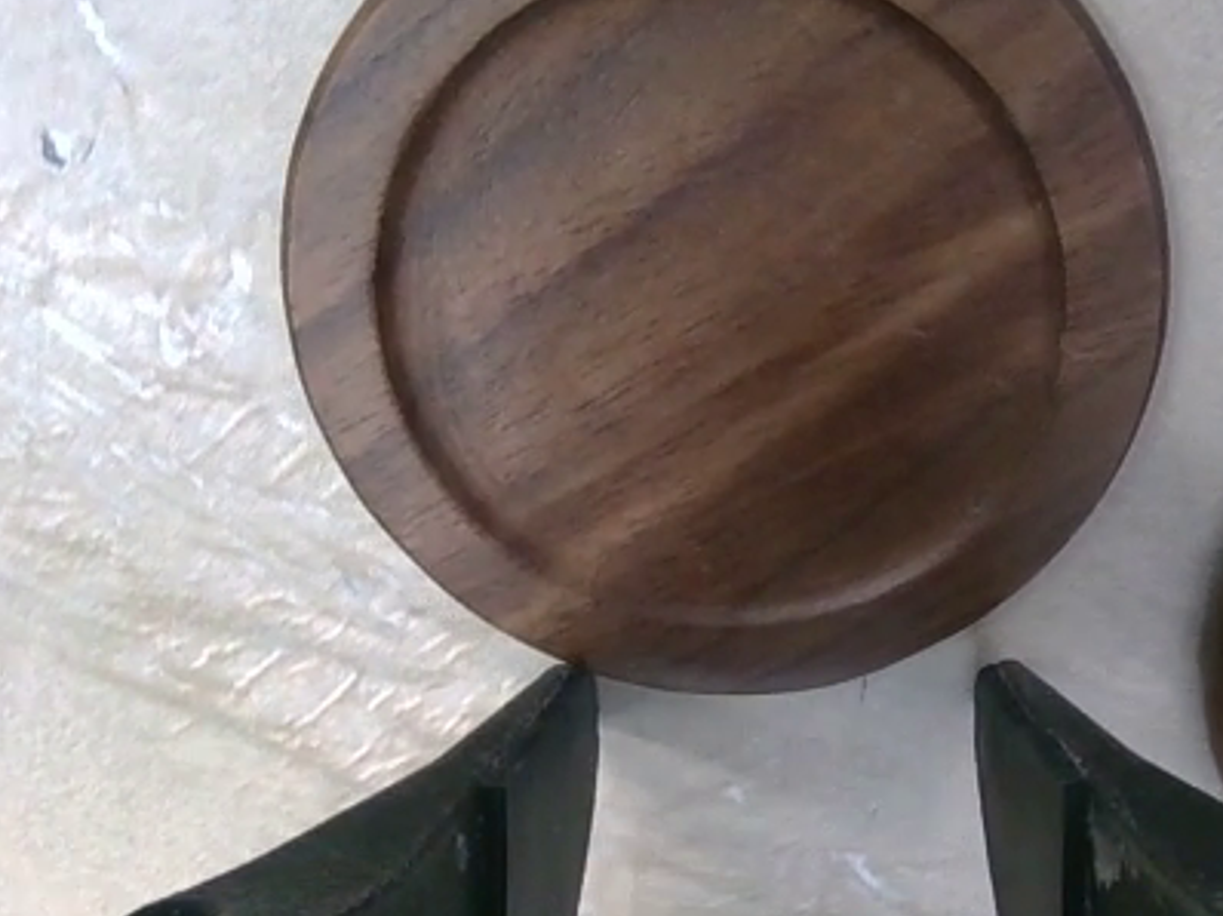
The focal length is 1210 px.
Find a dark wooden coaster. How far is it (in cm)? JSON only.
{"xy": [723, 225], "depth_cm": 12.0}
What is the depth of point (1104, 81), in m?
0.113
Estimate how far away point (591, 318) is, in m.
0.125
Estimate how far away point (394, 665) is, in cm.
15.0
